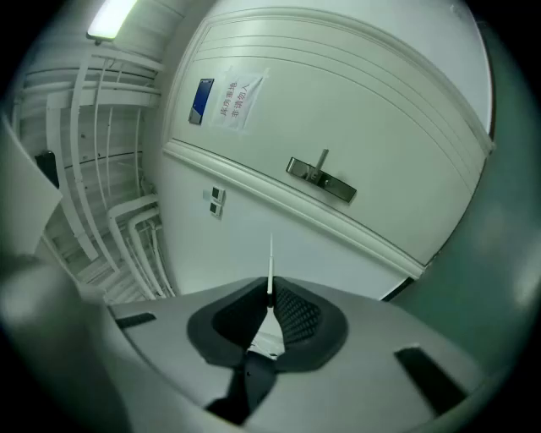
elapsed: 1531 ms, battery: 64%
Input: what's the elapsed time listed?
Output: 1531 ms
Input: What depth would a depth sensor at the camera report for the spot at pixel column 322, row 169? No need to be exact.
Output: Looks like 54 cm.
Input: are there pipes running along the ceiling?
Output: yes, there are several white pipes up there.
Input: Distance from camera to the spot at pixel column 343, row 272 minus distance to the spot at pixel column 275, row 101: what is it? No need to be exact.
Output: by 23 cm
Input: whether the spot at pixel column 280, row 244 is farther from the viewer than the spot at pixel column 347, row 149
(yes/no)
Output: yes
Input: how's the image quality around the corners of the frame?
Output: the corners go black from the round fisheye view.
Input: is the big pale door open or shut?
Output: it looks shut
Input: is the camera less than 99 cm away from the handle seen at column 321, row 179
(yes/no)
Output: yes
